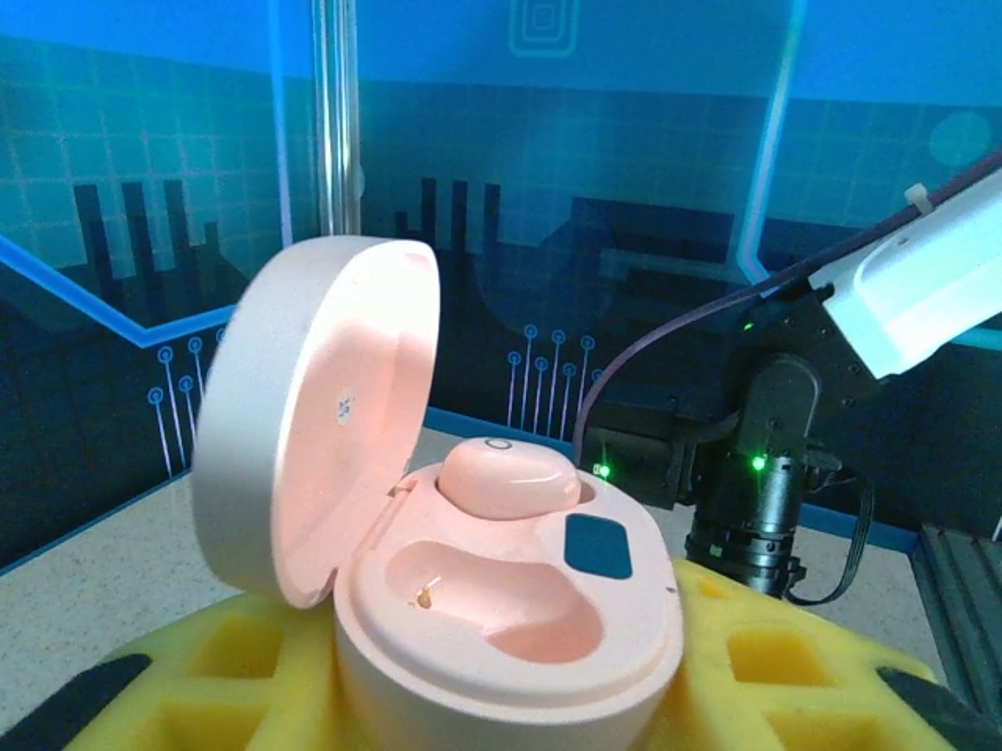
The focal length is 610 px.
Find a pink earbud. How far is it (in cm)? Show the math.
Position in the image: (495, 477)
Opposite edges: (441, 473), (581, 488)
Span in the image = √((581 − 441)² + (488 − 473)²) = 141 px
True span ≈ 2.2 cm
Distance from the camera = focal length × true span / span in the image = 610 × 2.2 / 141 = 9.5 cm
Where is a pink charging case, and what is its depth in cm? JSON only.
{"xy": [520, 626], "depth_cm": 7.4}
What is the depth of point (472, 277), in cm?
76.2
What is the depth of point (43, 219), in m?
0.49
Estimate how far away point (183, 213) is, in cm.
60.8
